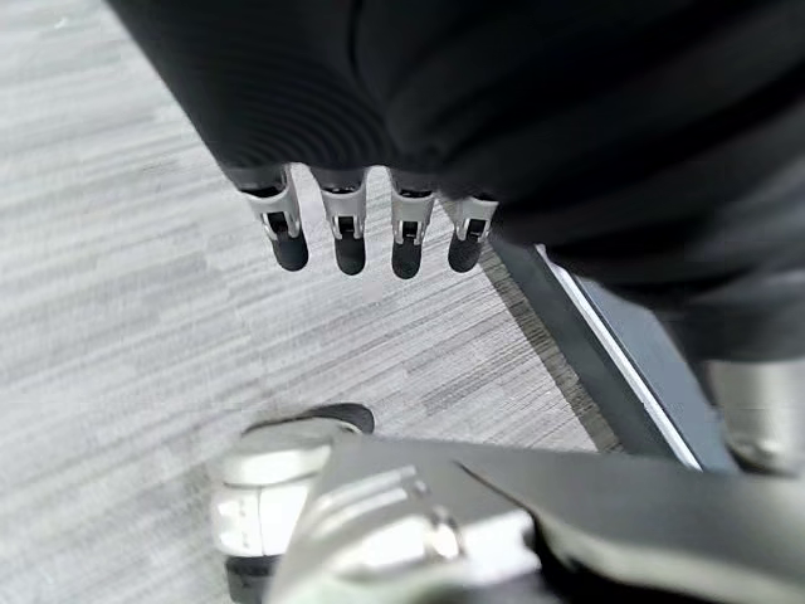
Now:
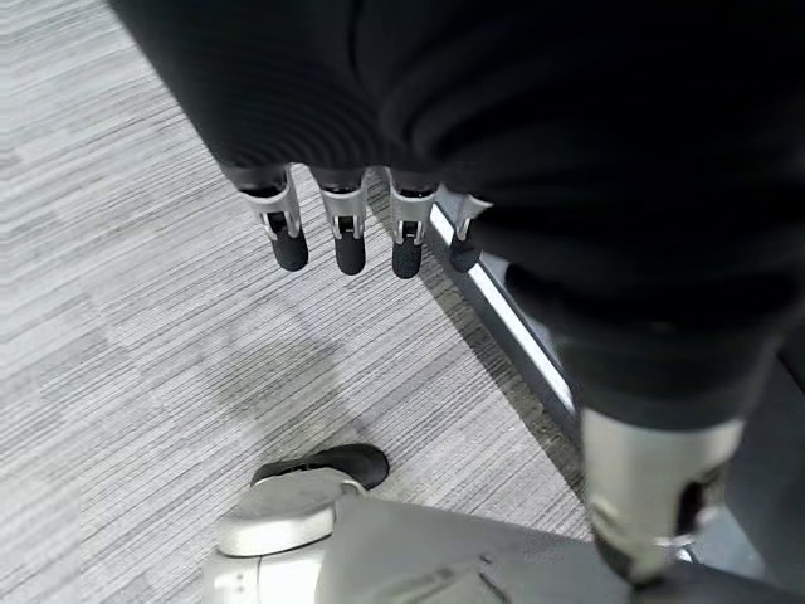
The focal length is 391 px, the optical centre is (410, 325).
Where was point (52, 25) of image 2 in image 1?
hidden
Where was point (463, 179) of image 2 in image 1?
on the gripper
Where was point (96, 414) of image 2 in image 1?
[181, 322]
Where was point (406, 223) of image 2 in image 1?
on the gripper
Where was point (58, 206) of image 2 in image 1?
[177, 154]
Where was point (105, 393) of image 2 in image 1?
[191, 306]
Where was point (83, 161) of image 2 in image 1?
hidden
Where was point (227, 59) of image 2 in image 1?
on the gripper
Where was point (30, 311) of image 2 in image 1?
[139, 230]
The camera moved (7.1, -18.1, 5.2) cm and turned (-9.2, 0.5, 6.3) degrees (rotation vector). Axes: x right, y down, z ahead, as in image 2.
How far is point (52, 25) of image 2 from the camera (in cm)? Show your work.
In image 1: hidden, so can't triangulate
Depth ≈ 61.6 cm
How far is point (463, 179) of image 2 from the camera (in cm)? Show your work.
In image 1: it moves with the camera, so can't triangulate
Depth ≈ 6.4 cm
